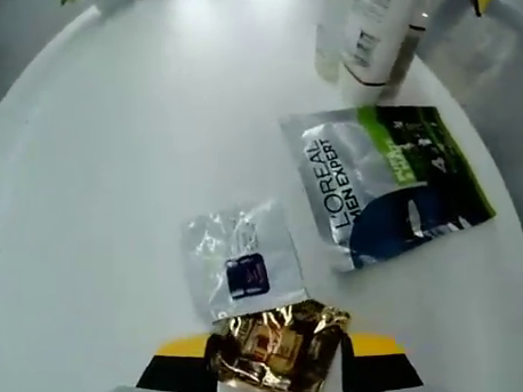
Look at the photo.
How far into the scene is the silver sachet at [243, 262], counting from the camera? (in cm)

Approximately 13.7 cm.

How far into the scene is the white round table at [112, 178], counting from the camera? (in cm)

Approximately 15.9 cm.

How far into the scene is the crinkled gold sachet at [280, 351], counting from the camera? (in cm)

Approximately 12.0 cm.

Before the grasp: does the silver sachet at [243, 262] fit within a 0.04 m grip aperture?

No.

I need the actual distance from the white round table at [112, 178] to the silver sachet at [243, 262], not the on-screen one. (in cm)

Approximately 12.7 cm.

